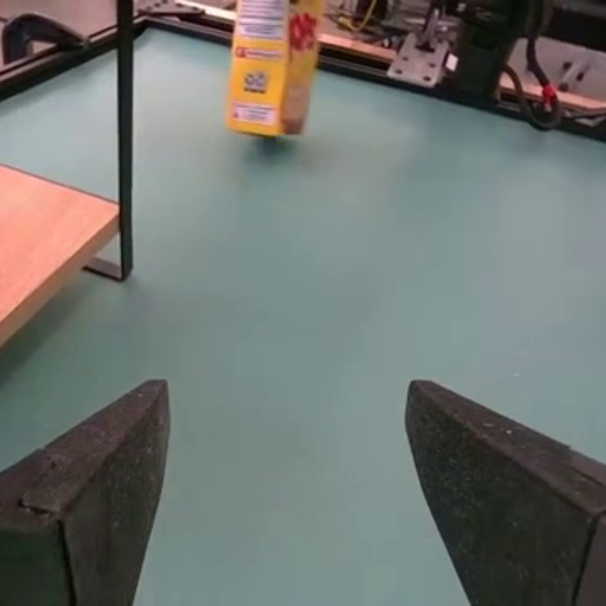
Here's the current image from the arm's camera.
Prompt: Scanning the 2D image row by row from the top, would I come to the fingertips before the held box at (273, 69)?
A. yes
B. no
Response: B

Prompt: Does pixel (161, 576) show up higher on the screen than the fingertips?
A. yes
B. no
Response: B

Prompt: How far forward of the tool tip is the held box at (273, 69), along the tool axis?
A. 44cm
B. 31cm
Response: B

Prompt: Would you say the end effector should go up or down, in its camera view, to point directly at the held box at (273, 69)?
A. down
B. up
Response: B

